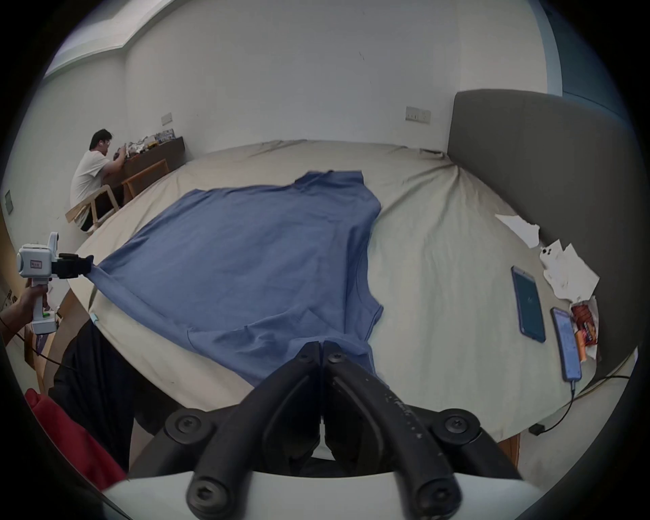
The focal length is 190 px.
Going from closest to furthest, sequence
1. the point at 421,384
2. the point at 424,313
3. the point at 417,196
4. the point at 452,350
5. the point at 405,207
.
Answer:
the point at 421,384, the point at 452,350, the point at 424,313, the point at 405,207, the point at 417,196

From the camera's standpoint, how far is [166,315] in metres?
0.226

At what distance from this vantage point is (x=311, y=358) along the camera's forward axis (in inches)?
3.28

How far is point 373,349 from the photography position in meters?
0.203

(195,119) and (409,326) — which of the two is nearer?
(409,326)

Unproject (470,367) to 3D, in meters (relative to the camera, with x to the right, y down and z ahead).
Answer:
(0.179, 0.132, 0.169)

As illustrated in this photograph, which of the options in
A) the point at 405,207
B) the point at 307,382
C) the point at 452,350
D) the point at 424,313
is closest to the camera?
the point at 307,382

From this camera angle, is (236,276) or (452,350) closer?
(452,350)

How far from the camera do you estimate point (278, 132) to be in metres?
1.210

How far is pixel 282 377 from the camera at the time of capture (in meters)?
0.068

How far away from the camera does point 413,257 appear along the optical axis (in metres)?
0.312

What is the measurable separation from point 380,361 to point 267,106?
1.597m

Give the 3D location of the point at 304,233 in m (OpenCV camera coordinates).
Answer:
(-0.040, -0.052, 0.369)

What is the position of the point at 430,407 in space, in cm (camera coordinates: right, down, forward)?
(11.2, 15.7, 14.5)

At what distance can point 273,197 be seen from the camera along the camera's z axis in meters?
0.495

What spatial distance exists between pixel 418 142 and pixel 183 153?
6.798 feet

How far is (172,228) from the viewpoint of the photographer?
416 mm

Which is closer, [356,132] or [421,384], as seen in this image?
[421,384]

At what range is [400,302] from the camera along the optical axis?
9.76 inches

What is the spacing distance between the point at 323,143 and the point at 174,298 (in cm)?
119.9

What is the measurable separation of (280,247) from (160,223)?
1.421ft

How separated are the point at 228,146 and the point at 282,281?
64.00 inches

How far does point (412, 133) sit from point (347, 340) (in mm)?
1421
